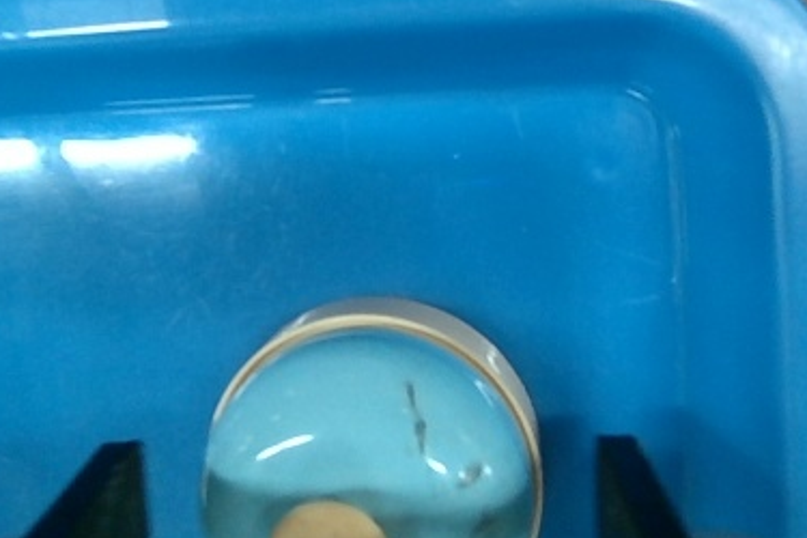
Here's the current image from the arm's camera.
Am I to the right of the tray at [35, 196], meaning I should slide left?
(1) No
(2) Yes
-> (2) Yes
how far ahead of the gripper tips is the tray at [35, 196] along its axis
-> 1.7 cm.
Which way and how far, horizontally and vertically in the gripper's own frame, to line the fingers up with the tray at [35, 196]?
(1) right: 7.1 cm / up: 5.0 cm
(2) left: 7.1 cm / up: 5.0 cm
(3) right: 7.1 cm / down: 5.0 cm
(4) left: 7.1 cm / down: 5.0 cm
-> (2) left: 7.1 cm / up: 5.0 cm
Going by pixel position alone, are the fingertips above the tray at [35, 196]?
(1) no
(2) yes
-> (1) no
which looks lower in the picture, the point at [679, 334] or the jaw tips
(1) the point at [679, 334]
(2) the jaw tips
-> (2) the jaw tips
